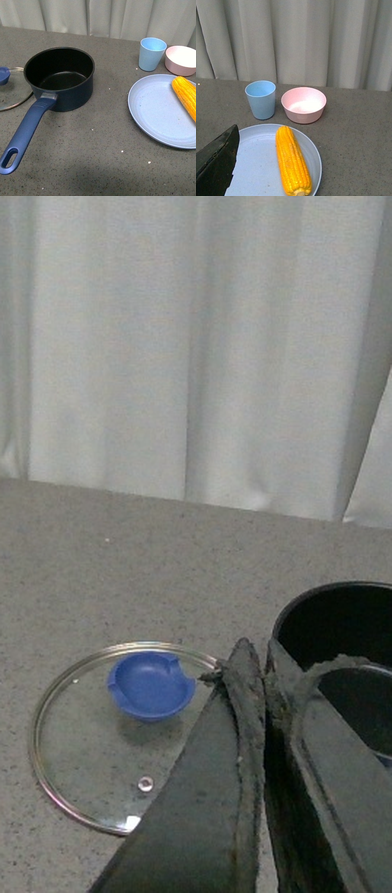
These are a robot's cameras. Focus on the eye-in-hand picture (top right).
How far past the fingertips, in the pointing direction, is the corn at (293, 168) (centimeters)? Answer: Approximately 15.4 cm.
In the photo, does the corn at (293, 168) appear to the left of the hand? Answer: Yes.
